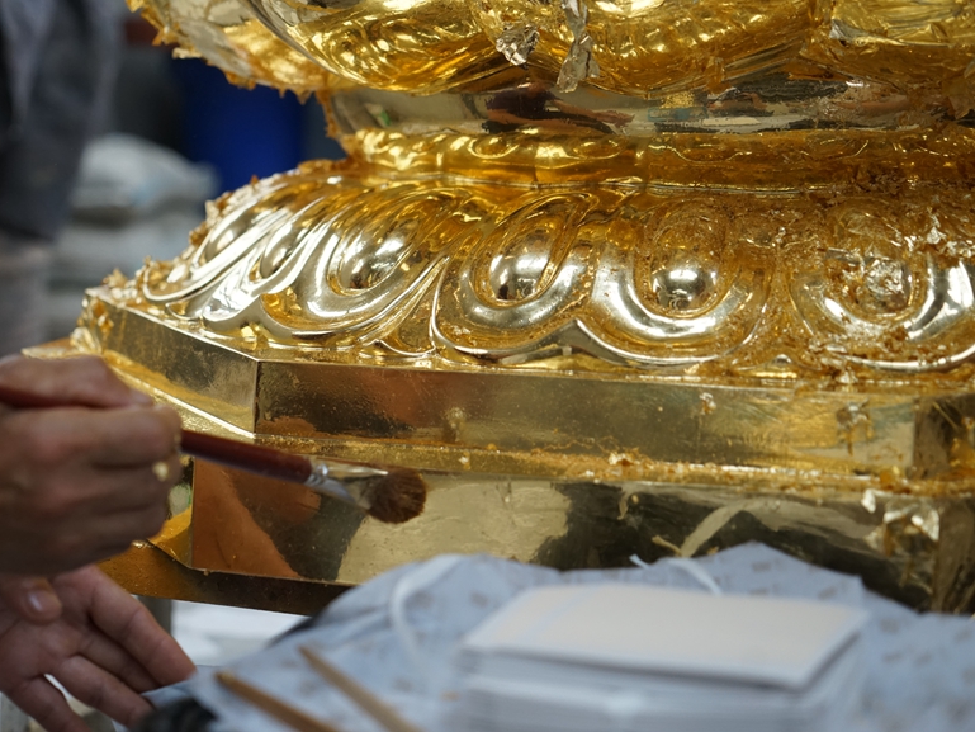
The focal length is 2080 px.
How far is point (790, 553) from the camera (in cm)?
76.3
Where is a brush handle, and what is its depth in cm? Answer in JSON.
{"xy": [188, 438], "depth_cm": 73.1}
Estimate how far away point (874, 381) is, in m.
0.78
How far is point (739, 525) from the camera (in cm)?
76.6
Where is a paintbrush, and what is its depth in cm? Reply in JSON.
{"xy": [264, 462], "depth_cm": 74.5}
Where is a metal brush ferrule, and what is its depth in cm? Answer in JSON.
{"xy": [341, 478], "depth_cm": 77.2}
